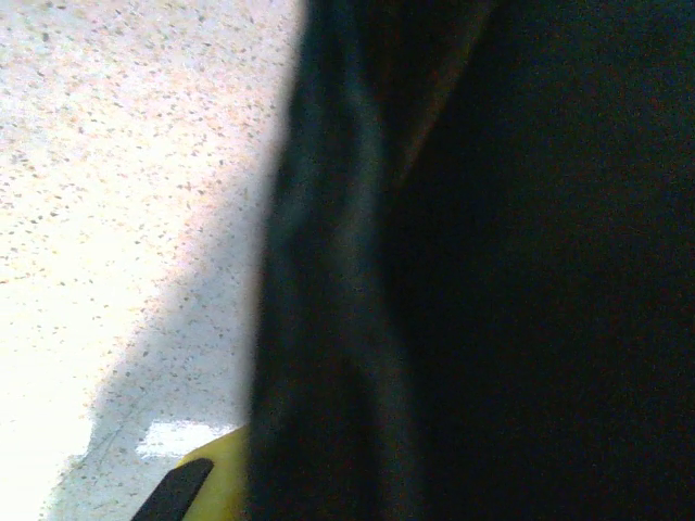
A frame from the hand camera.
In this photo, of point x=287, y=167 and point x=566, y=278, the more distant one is point x=287, y=167.
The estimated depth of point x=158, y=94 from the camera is 28.4 cm.
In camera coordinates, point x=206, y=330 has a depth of 31.8 cm.
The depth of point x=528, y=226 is 23.5 cm.
